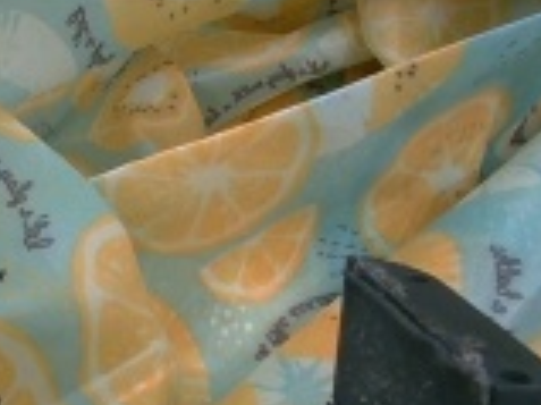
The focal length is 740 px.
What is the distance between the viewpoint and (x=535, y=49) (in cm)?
21.5

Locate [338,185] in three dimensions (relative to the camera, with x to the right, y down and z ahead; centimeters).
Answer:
(1.7, -0.4, 20.7)

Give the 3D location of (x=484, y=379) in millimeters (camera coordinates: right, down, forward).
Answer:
(20, 18, 78)

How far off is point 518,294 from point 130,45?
11.6 cm

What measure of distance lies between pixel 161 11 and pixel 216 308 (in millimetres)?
81

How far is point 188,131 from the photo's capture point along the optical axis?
22.2 cm

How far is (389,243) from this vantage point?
0.700ft

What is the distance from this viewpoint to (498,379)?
0.254 ft

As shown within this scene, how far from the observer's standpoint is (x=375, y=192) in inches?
8.37

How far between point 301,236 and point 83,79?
2.86 inches

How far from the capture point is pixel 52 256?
12.6cm

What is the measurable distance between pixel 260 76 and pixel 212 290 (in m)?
0.070

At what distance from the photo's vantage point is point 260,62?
0.228 metres

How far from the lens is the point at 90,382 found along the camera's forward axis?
0.130 meters

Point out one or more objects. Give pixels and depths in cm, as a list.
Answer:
- cloth (185, 273): 19.2 cm
